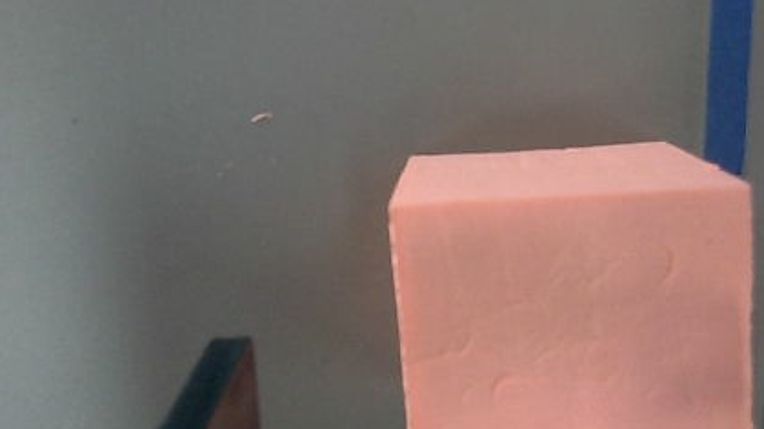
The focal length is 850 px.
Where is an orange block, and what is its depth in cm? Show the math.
Location: (572, 280)
Endpoints: (402, 341), (750, 321)
Size in pixels = √((750 − 402)² + (341 − 321)²) = 349 px
Actual size ≈ 6.1 cm
Distance = focal length × actual size / size in pixels = 850 × 6.1 / 349 = 14.9 cm
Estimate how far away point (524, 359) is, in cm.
15.0
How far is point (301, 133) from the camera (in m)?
0.204
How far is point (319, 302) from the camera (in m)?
0.210
